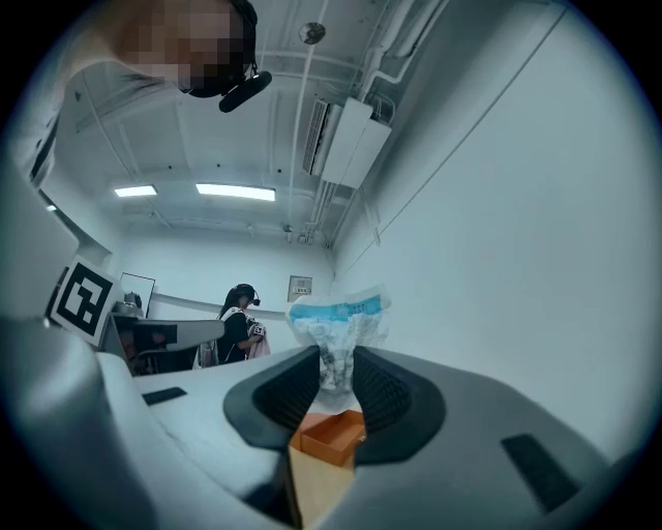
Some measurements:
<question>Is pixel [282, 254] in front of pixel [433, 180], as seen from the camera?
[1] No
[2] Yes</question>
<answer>[1]</answer>
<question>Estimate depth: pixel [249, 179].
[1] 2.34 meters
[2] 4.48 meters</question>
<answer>[1]</answer>
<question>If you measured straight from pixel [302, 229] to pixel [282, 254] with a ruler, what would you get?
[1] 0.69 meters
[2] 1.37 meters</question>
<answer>[1]</answer>
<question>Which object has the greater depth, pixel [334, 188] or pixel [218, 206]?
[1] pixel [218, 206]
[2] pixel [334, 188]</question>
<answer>[1]</answer>
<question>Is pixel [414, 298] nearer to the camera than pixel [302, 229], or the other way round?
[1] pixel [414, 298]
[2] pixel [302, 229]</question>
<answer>[1]</answer>
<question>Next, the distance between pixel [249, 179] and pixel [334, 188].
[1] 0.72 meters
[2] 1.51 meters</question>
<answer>[2]</answer>
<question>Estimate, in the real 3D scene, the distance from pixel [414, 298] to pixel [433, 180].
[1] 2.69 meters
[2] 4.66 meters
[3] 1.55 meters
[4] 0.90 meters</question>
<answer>[4]</answer>
